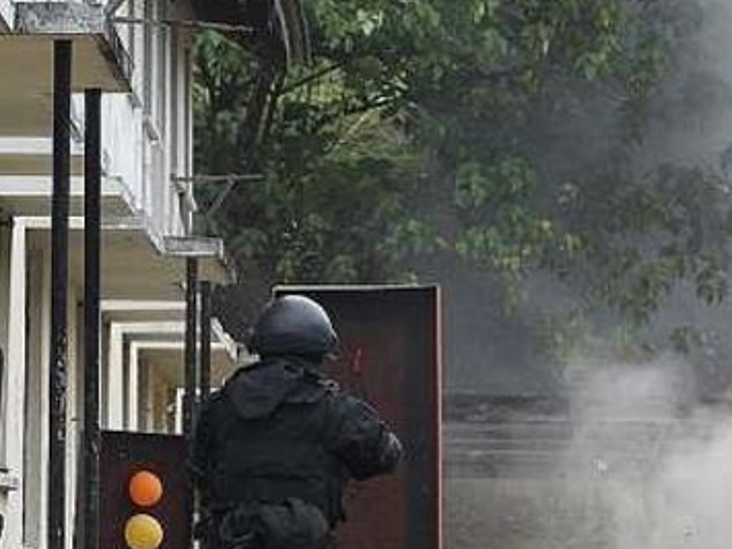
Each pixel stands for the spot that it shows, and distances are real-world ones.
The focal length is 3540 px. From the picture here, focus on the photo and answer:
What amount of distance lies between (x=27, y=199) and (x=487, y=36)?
13425 mm

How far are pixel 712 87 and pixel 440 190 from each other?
12.8 ft

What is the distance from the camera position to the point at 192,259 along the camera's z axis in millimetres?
19925

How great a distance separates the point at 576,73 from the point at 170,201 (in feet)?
20.1

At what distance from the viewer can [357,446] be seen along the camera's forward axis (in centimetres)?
1280

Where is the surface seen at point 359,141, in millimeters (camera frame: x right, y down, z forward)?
(-63, -1367, 36429)

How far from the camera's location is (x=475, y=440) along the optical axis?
1204 inches

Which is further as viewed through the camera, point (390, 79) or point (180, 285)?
point (390, 79)

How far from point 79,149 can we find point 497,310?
16.3m

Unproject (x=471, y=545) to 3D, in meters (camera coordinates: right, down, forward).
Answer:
(1.44, 3.71, 48.31)

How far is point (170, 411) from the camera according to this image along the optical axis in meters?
37.6

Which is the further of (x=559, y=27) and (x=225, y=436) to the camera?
(x=559, y=27)

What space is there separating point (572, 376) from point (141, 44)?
953 cm

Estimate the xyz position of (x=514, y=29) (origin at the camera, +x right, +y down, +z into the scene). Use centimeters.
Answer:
(143, -236, 3419)

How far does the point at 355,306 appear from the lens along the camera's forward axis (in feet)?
47.9

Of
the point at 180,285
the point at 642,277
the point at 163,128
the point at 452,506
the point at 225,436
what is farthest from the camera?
the point at 452,506

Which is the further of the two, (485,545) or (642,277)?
(485,545)

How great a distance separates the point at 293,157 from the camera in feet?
117

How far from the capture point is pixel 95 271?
13491 millimetres

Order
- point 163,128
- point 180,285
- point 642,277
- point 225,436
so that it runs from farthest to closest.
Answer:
point 642,277 > point 163,128 > point 180,285 > point 225,436

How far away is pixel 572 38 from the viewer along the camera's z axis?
34.3m

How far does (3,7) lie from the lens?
13.5 metres

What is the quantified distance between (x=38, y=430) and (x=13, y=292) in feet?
5.32
